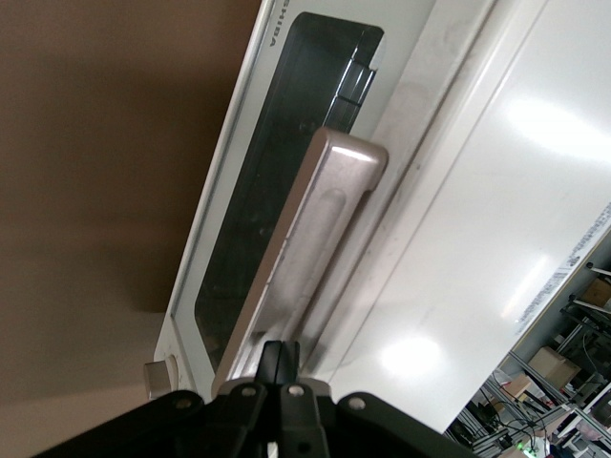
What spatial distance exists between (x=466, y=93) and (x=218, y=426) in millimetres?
118

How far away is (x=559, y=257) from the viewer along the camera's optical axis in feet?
0.75

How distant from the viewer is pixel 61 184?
0.848 feet

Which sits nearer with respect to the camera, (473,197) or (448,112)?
(448,112)

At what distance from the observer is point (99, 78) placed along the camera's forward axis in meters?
0.24

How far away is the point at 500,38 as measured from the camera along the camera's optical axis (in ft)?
0.36

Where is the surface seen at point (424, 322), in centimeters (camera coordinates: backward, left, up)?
(-18.1, -5.6, -4.6)

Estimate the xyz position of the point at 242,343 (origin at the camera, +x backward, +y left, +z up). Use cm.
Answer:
(-15.0, 2.8, -4.6)

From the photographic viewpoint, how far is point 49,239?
274mm

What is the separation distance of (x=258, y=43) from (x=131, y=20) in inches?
3.14

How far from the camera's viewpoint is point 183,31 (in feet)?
0.81

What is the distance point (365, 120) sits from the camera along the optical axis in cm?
15.0

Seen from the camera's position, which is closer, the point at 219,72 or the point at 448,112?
the point at 448,112

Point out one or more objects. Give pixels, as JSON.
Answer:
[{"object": "oven door", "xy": [278, 200]}]

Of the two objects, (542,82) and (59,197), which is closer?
(542,82)

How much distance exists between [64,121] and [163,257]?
5.35 inches

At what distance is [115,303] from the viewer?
13.08 inches

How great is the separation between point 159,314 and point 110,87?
21.8 cm
